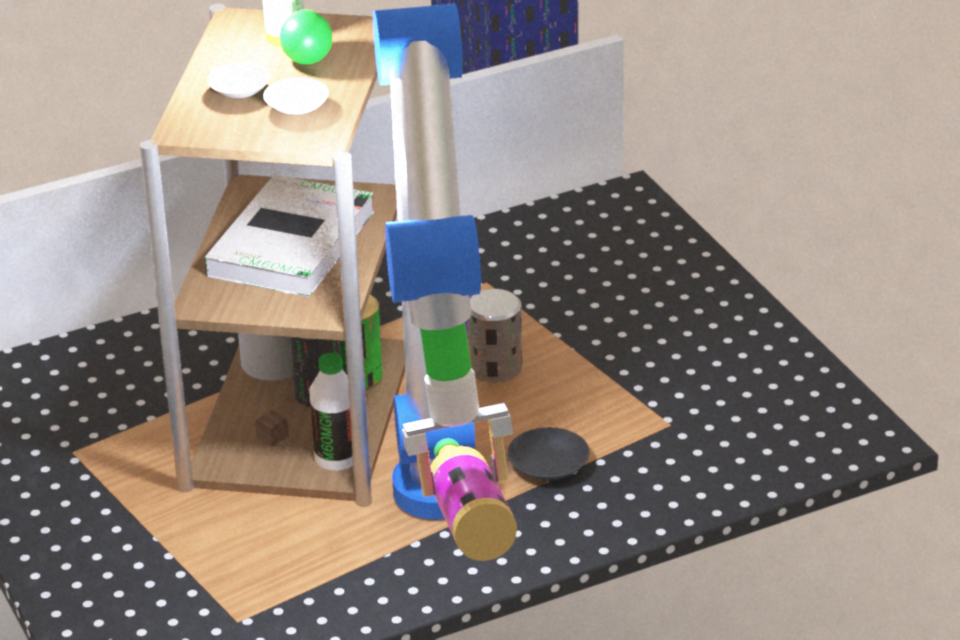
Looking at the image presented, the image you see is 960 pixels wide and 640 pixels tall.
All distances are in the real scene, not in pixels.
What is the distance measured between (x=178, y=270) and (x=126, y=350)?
21.9 cm

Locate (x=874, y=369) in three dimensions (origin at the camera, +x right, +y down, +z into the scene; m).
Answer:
(0.681, 0.085, 4.854)

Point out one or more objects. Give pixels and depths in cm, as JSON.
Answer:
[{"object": "block", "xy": [272, 428], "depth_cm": 368.0}]

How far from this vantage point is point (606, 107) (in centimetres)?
428.8

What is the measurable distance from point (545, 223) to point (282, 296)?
2.355ft

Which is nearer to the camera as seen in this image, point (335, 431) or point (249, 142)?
point (249, 142)

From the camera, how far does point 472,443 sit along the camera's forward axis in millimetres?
3531

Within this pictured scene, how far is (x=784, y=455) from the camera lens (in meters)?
3.674

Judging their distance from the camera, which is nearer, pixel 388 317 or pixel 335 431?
pixel 335 431

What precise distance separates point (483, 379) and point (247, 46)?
0.586 m

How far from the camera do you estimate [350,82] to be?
3466mm

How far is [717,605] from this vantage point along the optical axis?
171.30 inches

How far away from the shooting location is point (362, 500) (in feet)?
11.812

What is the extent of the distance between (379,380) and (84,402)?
402 millimetres

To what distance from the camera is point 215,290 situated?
354.8cm

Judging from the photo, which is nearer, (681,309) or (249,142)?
(249,142)

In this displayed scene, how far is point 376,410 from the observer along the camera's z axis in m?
3.755

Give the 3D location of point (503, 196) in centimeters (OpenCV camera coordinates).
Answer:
(3.6, -18.8, 428.7)
